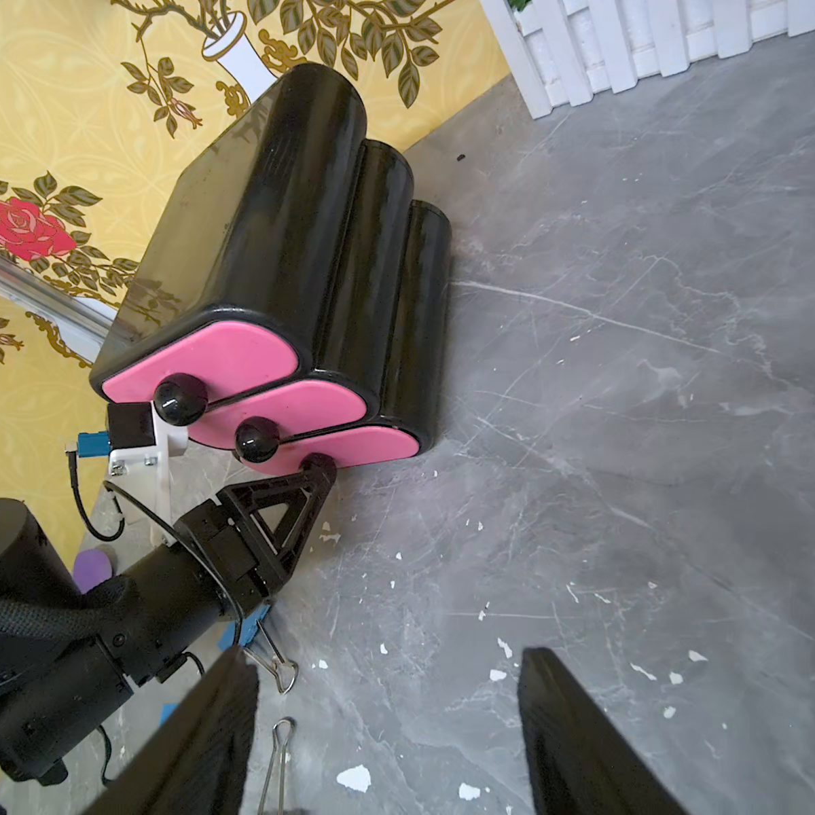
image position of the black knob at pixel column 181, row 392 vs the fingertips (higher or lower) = higher
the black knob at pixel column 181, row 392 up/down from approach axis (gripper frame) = 2.6 centimetres down
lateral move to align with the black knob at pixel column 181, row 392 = 11.9 centimetres to the left
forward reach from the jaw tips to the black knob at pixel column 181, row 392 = 18.6 centimetres
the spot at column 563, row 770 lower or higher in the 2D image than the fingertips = lower
